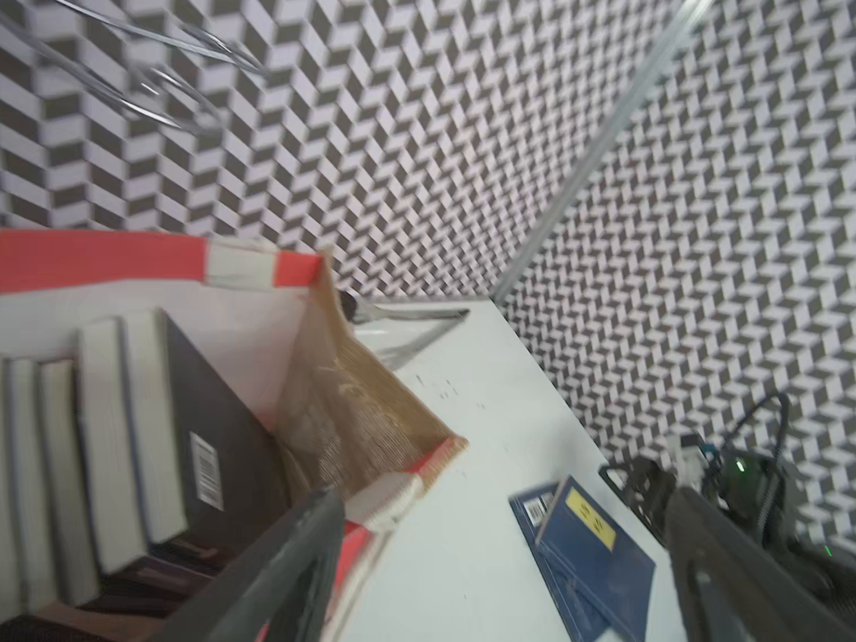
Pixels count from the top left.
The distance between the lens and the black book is 0.272 m.
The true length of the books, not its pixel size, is 0.121 m.
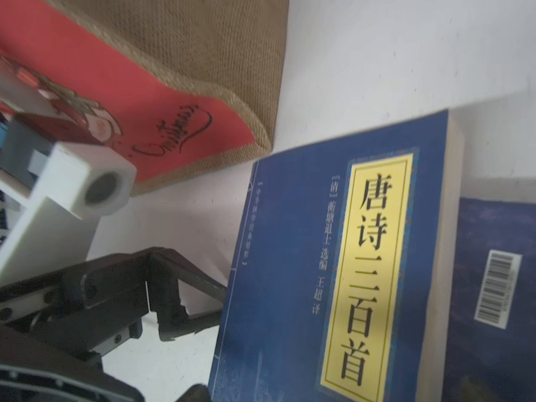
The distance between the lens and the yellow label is 0.116 m.
